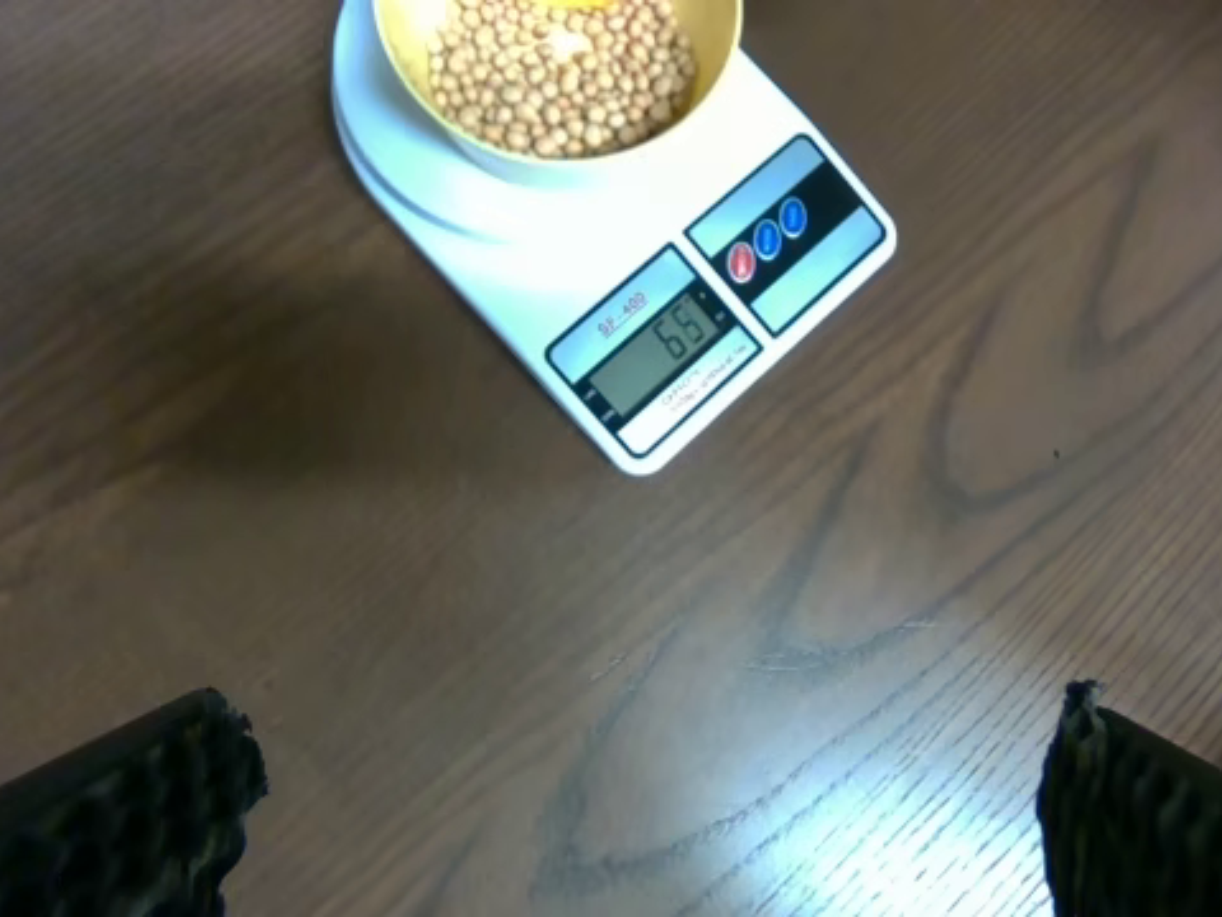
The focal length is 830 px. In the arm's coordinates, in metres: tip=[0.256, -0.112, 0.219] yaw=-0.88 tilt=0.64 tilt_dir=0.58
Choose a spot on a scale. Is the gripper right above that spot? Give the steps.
Scale: at (653, 281)
Going straight down, the gripper lands at: (603, 653)
Gap right in the image ≈ 0.016 m
Gap up in the image ≈ 0.142 m
Image right, in the arm's axes = (cos(yaw), sin(yaw)) = (cos(-0.88), sin(-0.88)) = (0.637, -0.771)
Image up, in the arm's axes = (-sin(yaw), cos(yaw)) = (0.771, 0.637)
Move = gap right × image right + gap up × image up = 0.016 × (0.637, -0.771) + 0.142 × (0.771, 0.637) = (0.120, 0.078) m
Goal = tip + move = (0.256, -0.112) + (0.120, 0.078) = (0.376, -0.034) m
Distance to move = √(0.120² + 0.078²) = 0.143 m
Lined up (within 0.02 m)? 0.143 ≥ 0.02, so no
